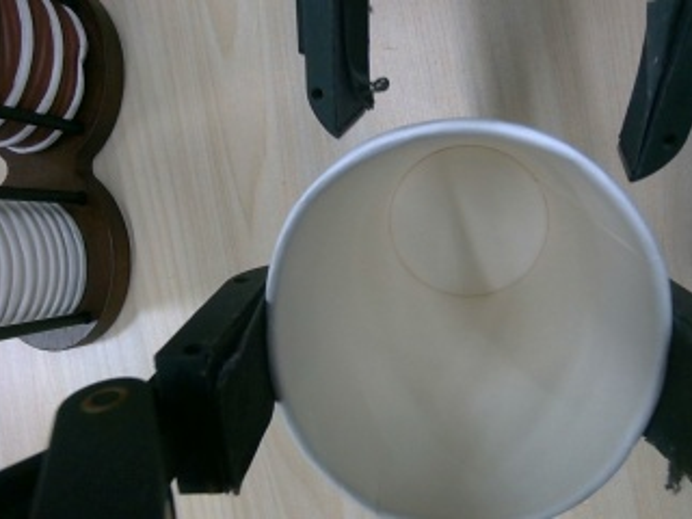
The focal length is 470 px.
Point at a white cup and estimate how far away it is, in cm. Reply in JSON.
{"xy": [470, 308], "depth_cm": 14.8}
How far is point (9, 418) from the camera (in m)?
0.30
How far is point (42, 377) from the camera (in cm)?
28.7
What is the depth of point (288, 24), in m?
0.22
